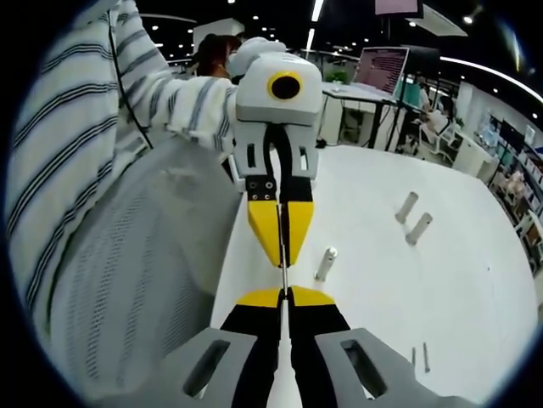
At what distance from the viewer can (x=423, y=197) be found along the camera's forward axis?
1.163 feet

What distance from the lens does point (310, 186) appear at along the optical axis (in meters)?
0.138

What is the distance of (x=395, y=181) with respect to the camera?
1.301 feet

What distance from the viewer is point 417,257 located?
0.235m

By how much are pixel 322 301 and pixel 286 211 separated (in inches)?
2.67

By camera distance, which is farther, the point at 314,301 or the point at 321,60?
the point at 321,60

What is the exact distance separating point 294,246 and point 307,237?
0.156 metres

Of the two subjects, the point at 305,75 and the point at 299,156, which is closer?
the point at 305,75

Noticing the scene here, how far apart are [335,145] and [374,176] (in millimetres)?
174

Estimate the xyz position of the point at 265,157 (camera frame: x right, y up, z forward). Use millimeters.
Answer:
(-12, 41, 143)

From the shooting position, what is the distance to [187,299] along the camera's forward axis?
0.637ft

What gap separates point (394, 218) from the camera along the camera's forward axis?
11.94 inches

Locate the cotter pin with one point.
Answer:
(284, 273)

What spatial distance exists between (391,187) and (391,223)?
132 millimetres

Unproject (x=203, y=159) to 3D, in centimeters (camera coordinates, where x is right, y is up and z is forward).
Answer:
(-12.4, 7.8, 26.5)

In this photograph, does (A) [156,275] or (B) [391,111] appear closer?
(A) [156,275]

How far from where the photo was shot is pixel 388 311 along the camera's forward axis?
0.179 m

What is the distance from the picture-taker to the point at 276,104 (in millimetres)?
131
